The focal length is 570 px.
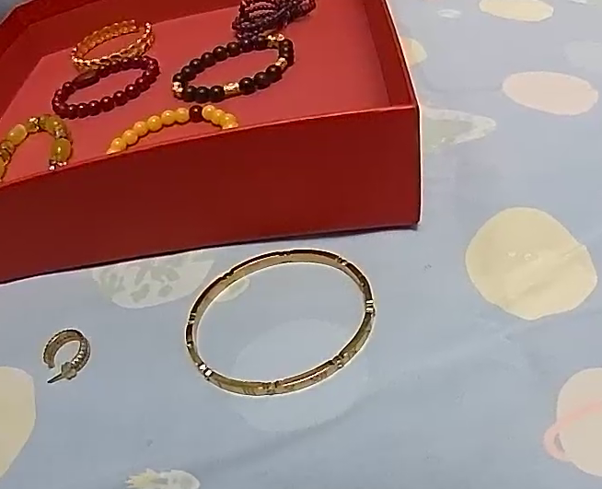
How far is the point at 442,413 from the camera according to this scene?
0.15 m

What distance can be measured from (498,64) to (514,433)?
203 mm

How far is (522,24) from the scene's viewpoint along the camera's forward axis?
31.1 cm

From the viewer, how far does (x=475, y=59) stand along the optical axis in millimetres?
283

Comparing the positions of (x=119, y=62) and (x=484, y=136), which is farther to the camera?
(x=119, y=62)

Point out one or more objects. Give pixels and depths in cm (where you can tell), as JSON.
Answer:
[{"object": "shallow red cardboard box", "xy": [168, 226], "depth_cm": 20.0}, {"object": "yellow amber-like bead bracelet", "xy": [30, 149]}, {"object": "dark brown bead bracelet", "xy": [235, 74]}, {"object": "orange bead bracelet", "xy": [173, 126]}, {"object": "gold chain-link cuff", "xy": [115, 41]}, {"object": "dark red bead bracelet", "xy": [110, 89]}]

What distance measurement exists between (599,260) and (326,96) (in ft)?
0.48

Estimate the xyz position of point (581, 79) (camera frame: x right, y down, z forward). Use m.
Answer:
(0.143, -0.093, 0.264)

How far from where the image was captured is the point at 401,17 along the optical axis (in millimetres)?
327

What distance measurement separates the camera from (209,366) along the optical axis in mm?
176

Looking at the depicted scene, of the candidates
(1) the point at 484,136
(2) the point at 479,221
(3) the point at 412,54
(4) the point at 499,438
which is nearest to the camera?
(4) the point at 499,438

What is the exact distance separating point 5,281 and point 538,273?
0.682 ft

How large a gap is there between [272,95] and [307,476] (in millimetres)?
192

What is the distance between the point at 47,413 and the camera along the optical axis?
6.80 inches

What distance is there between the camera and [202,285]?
0.657ft

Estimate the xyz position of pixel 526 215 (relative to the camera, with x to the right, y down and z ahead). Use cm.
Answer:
(8.3, -1.4, 20.1)

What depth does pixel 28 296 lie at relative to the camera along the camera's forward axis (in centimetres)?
21.2

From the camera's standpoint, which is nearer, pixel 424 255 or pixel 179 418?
pixel 179 418
